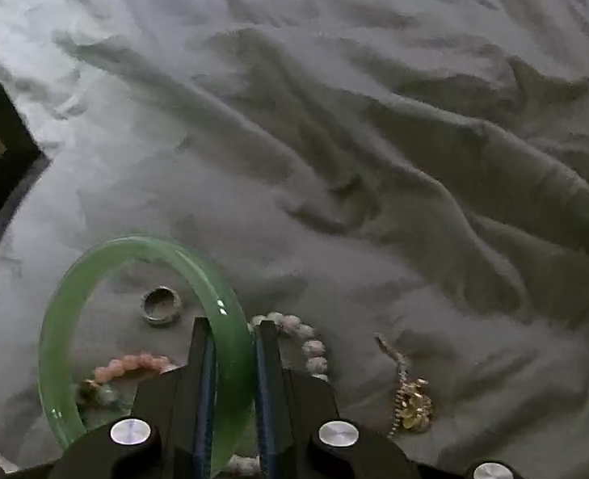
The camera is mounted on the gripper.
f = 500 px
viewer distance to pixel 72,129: 31.6cm
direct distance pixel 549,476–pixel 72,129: 33.9cm
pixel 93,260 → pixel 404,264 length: 15.3cm
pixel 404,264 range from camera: 24.1cm
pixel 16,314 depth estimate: 23.6cm
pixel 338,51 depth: 30.0cm
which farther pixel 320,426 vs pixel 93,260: pixel 93,260
